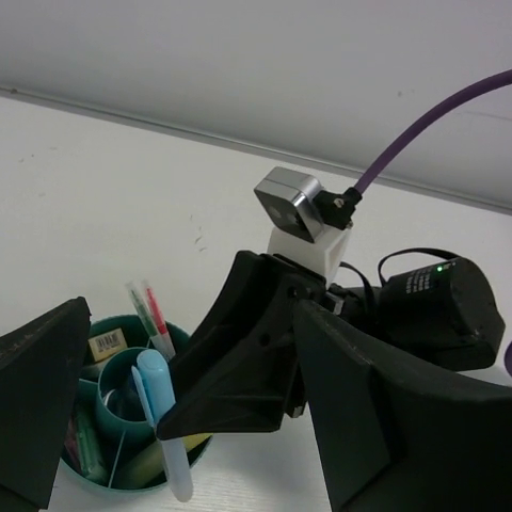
How far are you from the round teal cup at (123,440)? Measure from the fingertips.

23.4 cm

How far the fingers are from the small eraser at (104,346)?

25.9 cm

